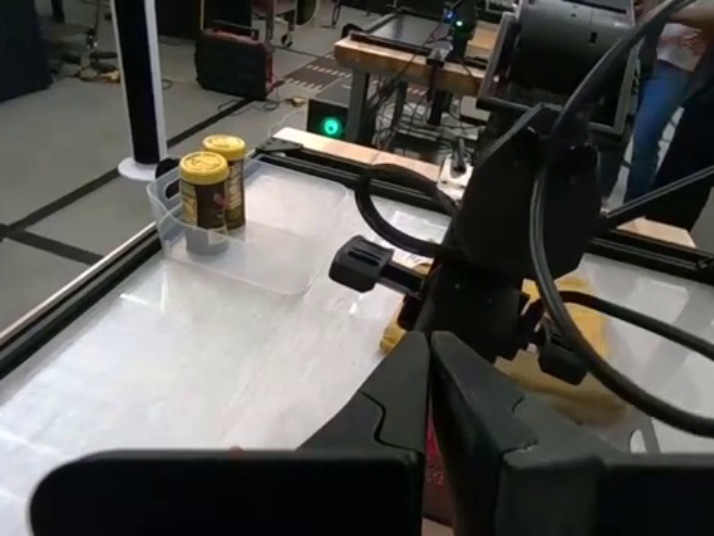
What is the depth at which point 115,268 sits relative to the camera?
0.520m

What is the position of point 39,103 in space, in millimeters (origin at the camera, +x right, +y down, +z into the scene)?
(-2002, -1039, 3160)

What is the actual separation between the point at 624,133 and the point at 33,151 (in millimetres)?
3093

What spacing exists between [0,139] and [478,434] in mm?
3364

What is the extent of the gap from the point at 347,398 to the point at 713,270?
58.7 cm

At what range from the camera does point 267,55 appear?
3.480m

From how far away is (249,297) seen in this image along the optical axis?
528 mm

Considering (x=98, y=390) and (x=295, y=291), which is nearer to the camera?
(x=98, y=390)

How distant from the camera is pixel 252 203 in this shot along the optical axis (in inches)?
27.25

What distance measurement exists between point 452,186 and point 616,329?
34.4 cm

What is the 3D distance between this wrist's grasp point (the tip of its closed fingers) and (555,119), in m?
0.142

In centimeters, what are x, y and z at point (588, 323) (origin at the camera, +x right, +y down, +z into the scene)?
(27.0, 6.5, 54.3)

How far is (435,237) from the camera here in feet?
2.240

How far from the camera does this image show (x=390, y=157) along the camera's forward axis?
0.882 metres

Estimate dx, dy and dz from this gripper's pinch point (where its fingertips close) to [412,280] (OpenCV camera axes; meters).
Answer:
(0.021, -0.011, 0.220)

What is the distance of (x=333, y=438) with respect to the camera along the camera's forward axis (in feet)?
0.200

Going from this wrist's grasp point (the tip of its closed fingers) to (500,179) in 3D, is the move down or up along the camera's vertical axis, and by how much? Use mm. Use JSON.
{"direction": "up", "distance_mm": 60}

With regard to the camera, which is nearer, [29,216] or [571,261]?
[571,261]

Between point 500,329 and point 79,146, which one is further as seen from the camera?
point 79,146

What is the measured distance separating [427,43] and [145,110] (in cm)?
145.0

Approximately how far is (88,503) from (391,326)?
457mm

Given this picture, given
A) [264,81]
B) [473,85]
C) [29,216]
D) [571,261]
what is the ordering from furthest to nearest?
[264,81] → [29,216] → [473,85] → [571,261]

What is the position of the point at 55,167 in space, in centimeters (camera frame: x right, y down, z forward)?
(-152.9, -51.1, 253.9)

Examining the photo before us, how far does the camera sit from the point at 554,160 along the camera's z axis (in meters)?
0.202

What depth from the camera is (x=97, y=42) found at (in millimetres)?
3857

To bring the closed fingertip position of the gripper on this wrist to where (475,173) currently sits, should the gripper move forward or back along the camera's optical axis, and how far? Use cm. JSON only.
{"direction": "forward", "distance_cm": 10.8}

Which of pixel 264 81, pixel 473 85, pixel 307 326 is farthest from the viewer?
pixel 264 81
